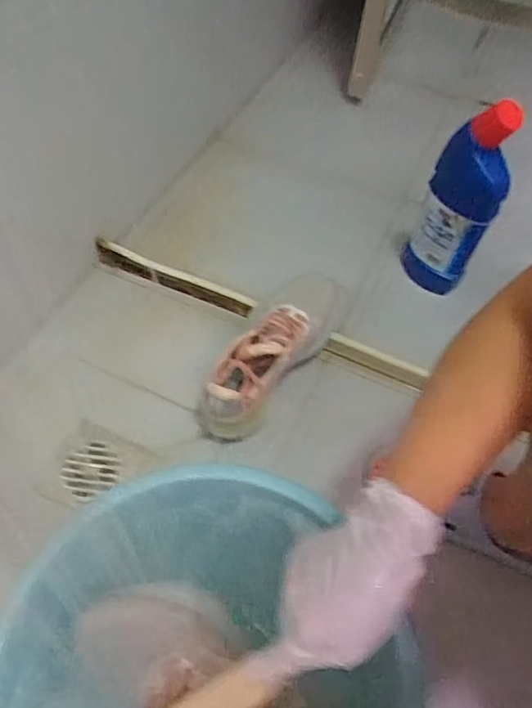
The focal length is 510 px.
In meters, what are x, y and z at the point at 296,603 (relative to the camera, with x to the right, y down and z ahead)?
(0.021, 0.173, 0.355)

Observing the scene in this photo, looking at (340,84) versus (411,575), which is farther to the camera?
(340,84)

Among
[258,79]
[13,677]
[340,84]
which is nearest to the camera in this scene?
[13,677]

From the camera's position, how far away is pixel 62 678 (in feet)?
1.364

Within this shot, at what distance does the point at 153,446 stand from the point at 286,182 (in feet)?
1.841

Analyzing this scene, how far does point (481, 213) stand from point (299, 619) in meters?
0.559

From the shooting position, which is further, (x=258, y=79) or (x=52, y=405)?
(x=258, y=79)

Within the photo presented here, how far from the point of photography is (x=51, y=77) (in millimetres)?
663

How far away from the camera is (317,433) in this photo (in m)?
0.659

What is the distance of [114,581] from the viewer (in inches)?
18.26

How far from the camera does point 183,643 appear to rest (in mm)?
436

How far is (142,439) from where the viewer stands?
0.657 m

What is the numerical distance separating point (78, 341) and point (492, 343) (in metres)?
0.529

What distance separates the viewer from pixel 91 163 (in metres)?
0.810

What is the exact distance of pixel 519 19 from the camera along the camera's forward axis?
1288mm

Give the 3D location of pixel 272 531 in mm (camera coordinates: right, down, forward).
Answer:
(6, 164, 476)

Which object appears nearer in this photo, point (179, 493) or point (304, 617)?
point (304, 617)

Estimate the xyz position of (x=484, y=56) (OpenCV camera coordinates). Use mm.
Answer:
(491, -670, 1155)

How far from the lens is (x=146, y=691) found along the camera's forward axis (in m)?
0.416

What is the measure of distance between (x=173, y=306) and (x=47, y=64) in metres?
0.343

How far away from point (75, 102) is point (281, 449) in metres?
0.558

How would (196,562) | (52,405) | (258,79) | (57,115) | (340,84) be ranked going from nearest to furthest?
(196,562), (52,405), (57,115), (258,79), (340,84)

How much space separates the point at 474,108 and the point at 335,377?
2.394 feet
